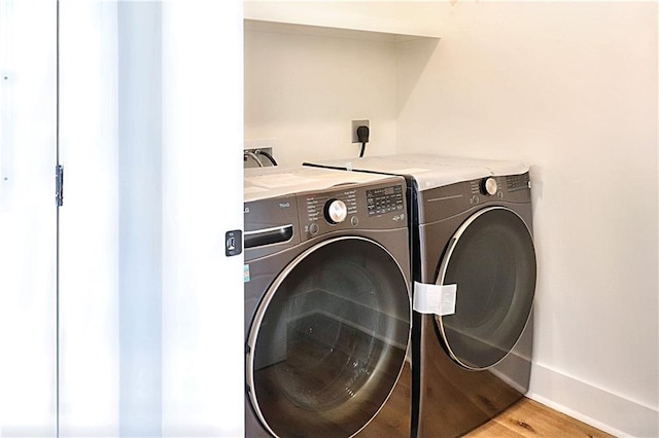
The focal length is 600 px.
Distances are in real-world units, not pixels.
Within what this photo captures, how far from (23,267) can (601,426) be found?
173 cm

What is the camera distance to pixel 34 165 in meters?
0.99

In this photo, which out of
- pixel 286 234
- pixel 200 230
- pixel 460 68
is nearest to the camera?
pixel 200 230

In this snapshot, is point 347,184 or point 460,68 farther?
point 460,68

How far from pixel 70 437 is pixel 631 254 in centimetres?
156

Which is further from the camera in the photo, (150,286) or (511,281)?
(511,281)

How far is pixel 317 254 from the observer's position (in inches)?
53.7

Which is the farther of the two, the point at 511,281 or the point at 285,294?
the point at 511,281

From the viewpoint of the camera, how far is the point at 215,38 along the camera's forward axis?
1.02 m

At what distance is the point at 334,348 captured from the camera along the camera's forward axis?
1474 mm

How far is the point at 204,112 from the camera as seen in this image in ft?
3.35

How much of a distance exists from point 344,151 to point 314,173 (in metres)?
0.63

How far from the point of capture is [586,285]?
1.90 m

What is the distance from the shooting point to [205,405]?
1097 mm

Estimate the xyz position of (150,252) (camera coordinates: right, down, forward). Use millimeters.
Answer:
(-318, 59, 1067)

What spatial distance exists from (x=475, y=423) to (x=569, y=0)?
1.34 meters

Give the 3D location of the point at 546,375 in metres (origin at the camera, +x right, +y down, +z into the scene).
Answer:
(0.73, 0.53, 2.04)

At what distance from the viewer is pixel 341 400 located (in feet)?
4.83

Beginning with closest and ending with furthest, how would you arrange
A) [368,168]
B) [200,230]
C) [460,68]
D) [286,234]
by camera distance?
[200,230], [286,234], [368,168], [460,68]

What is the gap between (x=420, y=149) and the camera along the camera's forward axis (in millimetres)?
2334

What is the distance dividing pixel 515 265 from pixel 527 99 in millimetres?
555

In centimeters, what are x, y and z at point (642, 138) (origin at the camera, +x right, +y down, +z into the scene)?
(90, -23, 173)

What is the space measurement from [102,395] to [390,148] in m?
1.61
